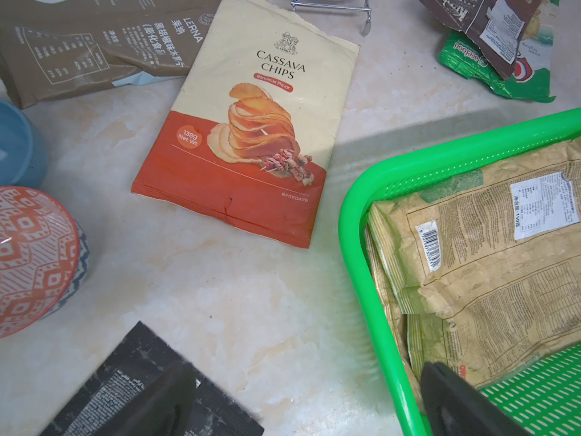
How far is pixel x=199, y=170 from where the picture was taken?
10.7in
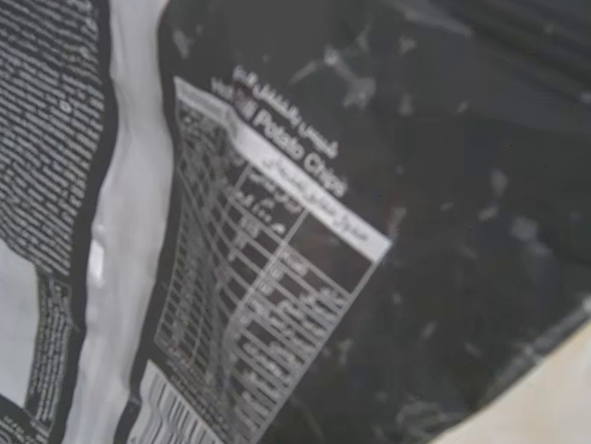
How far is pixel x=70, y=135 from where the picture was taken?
4.6in
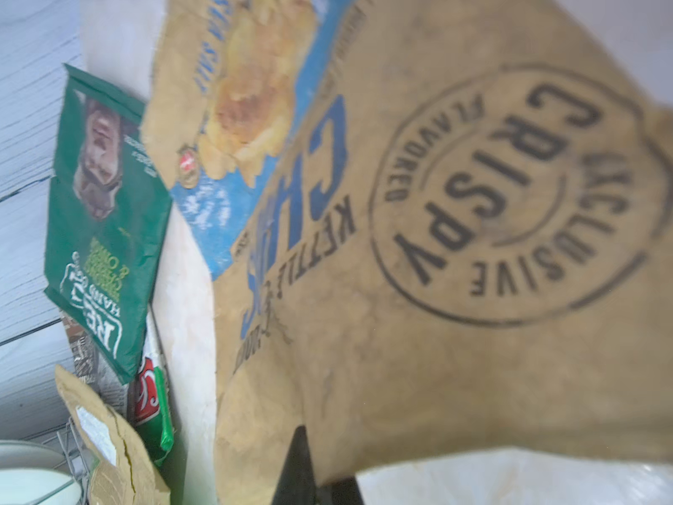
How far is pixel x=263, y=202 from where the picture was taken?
5.4in
